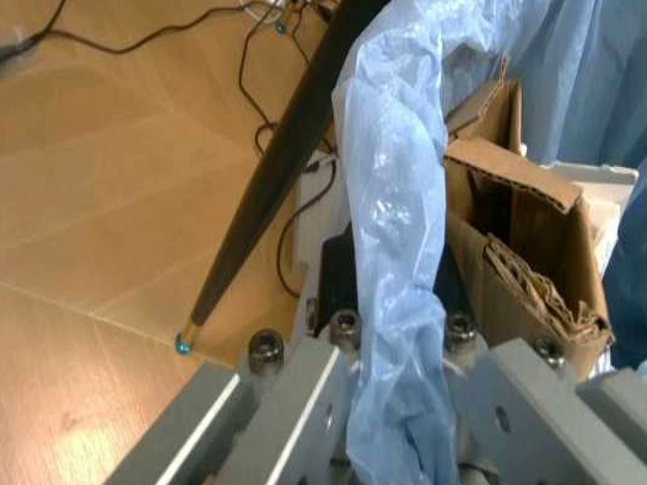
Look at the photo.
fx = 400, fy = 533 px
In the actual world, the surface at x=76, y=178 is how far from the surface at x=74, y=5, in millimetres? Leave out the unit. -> 352
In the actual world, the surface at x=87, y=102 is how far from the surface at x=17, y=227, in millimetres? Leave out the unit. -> 247
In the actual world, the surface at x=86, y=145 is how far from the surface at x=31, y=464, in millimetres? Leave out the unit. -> 451
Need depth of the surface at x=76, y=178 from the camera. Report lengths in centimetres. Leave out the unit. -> 80.4
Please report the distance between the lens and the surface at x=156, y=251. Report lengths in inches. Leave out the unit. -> 32.2
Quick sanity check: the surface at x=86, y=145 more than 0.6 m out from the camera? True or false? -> True
